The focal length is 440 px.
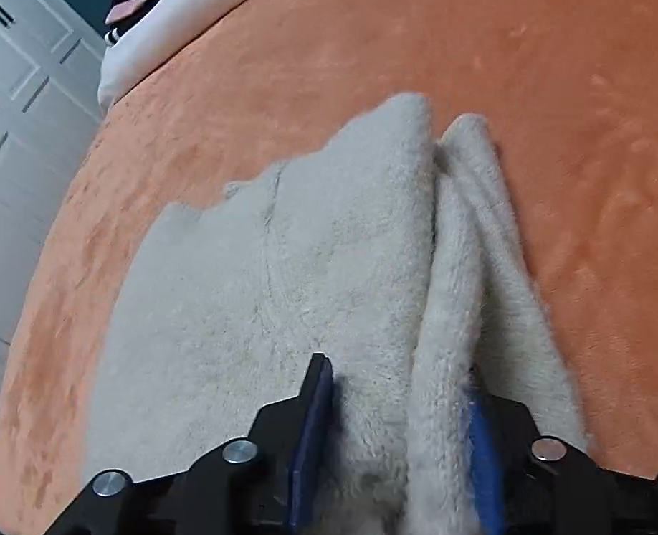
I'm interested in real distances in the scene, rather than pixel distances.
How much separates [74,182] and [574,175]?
1.008 m

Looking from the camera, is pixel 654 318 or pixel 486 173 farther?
pixel 486 173

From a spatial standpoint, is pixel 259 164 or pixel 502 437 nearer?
pixel 502 437

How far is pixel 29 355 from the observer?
55.0 cm

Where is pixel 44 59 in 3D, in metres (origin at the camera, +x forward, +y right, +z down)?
(1.512, -1.296, -0.888)

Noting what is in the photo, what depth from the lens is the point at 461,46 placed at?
0.308 metres

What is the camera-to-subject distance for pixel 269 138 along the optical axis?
0.404 meters

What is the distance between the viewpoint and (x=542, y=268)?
18.2 centimetres

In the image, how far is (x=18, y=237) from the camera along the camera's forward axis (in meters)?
1.264

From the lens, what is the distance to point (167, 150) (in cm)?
57.1

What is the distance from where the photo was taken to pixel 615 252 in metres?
0.163

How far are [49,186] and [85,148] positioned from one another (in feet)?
0.950

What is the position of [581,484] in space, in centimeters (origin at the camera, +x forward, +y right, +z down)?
(6.2, 4.3, 3.9)

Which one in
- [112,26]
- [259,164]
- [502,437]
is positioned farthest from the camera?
[112,26]

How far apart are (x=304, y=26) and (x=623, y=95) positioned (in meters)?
0.449

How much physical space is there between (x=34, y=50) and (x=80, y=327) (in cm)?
173.9

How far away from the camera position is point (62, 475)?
1.158 ft

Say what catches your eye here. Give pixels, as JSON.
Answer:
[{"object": "fuzzy off-white knitted garment", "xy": [289, 292]}]
